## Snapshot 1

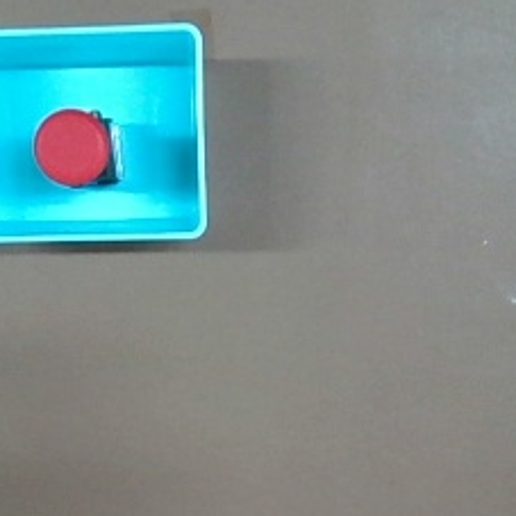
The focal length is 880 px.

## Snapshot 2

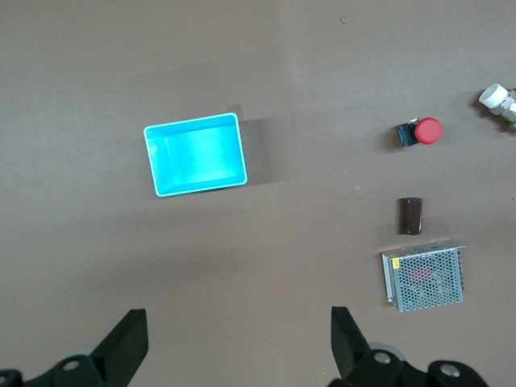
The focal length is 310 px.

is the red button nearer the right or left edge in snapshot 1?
left
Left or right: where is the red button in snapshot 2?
right
